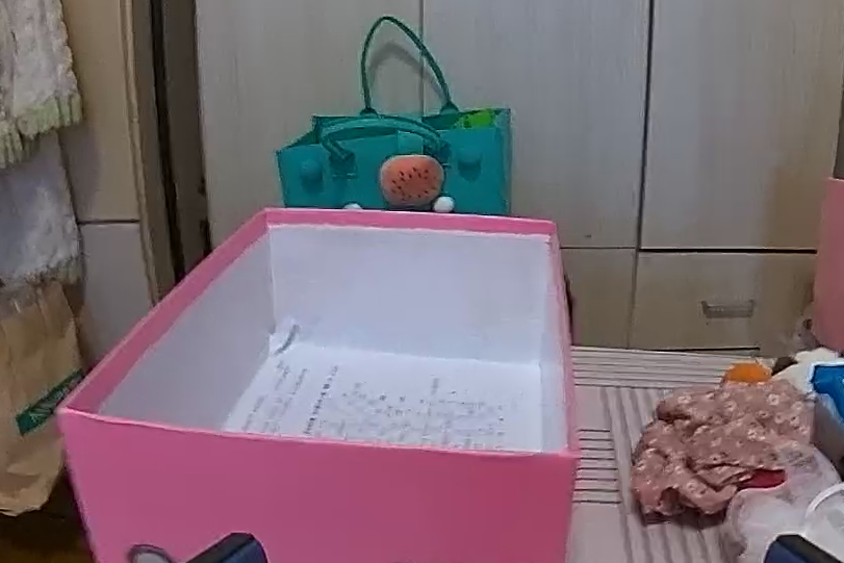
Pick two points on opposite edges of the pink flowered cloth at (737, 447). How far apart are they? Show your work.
Real size ~ 9.5 cm
Edge pixels: (633, 458), (809, 440)
Size in the image = sqrt((809 - 633)**2 + (458 - 440)**2) = 177 px
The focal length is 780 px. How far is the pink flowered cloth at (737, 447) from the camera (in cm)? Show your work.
Depth = focal length * real size / size in the image = 780 * 9.5 / 177 = 41.9 cm
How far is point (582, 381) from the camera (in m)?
0.549
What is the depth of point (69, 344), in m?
1.216
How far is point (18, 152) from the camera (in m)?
1.036
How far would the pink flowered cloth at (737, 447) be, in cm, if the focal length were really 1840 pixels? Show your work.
Depth = focal length * real size / size in the image = 1840 * 9.5 / 177 = 98.8 cm
